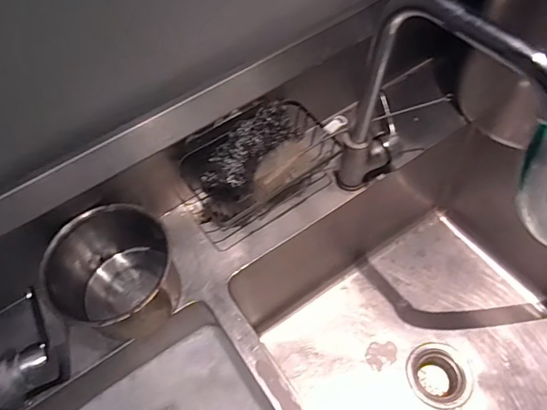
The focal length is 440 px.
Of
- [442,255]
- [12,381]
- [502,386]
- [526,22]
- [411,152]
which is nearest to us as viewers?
[12,381]

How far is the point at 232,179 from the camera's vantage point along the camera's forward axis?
0.544 metres

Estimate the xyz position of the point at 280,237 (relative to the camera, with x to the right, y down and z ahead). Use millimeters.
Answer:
(10, 49, 640)

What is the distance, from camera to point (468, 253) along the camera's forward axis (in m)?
0.923

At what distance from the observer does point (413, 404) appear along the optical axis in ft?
2.549

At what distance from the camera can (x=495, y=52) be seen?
35.0 cm

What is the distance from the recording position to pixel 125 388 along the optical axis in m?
0.631

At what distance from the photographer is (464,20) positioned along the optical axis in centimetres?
36.3

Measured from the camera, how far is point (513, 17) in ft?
1.949

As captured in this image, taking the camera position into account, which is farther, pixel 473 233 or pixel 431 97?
pixel 473 233

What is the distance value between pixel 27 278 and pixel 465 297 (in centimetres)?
78.0

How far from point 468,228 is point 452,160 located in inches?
7.27

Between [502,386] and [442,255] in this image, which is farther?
[442,255]

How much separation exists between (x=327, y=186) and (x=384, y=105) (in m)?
0.146

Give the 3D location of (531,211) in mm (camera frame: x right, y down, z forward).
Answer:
(255, 7, 436)

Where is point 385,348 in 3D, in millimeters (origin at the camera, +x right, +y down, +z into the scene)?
(211, 272, 826)

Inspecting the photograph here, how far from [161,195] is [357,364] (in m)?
0.482

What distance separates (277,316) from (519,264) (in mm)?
501

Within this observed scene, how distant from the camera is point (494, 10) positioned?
24.41 inches

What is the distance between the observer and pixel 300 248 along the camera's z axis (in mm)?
848

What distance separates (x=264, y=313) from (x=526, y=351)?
0.489m

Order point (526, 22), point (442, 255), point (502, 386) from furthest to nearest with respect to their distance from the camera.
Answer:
point (442, 255), point (502, 386), point (526, 22)

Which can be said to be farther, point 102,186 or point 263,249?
point 263,249
